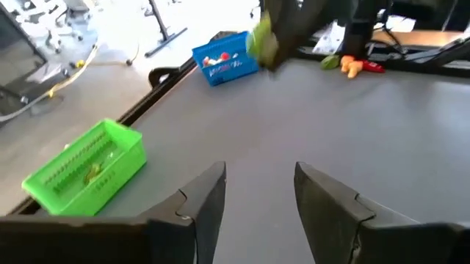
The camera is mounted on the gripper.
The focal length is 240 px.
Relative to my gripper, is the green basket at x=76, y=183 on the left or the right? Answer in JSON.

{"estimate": "left"}

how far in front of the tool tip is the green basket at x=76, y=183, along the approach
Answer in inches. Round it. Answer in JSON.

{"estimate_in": 10}

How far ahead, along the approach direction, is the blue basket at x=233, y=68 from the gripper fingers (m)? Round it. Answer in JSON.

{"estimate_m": 0.44}

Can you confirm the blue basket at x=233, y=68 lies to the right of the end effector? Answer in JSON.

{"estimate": false}

